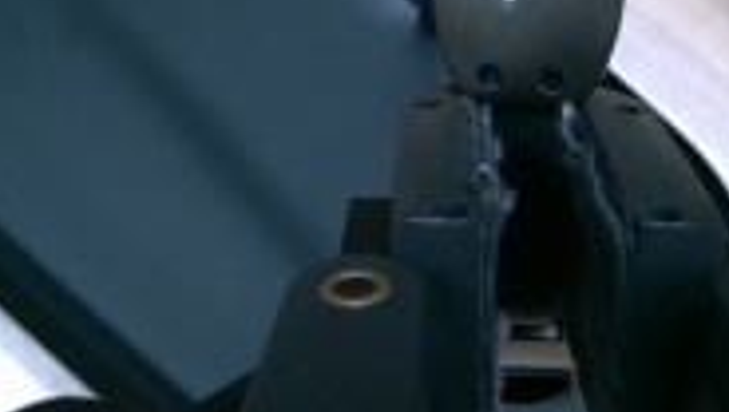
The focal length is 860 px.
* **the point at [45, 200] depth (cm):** 26
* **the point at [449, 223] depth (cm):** 8
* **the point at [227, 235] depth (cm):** 26
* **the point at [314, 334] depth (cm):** 7
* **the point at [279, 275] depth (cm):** 26
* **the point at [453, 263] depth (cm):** 8
